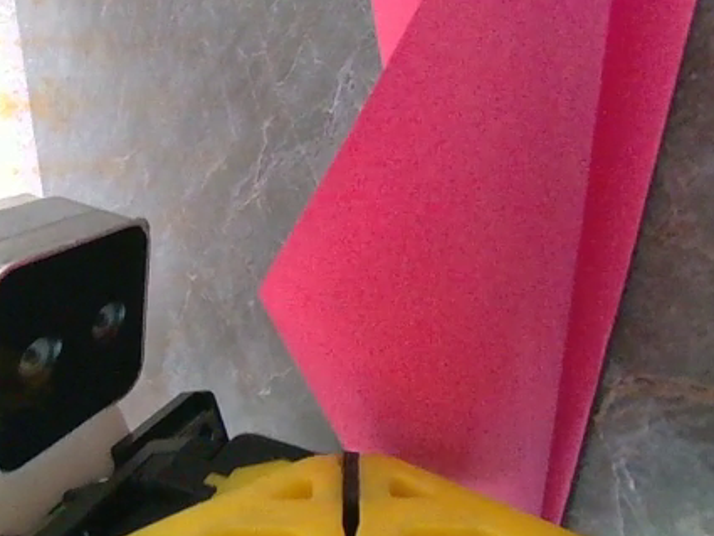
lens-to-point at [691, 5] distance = 8.2 centimeters
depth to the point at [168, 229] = 29.6 centimeters
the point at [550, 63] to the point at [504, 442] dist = 6.5 centimeters
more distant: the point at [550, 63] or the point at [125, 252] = The point at [125, 252]
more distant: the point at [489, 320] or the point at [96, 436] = The point at [96, 436]
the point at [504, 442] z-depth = 11.7 centimeters
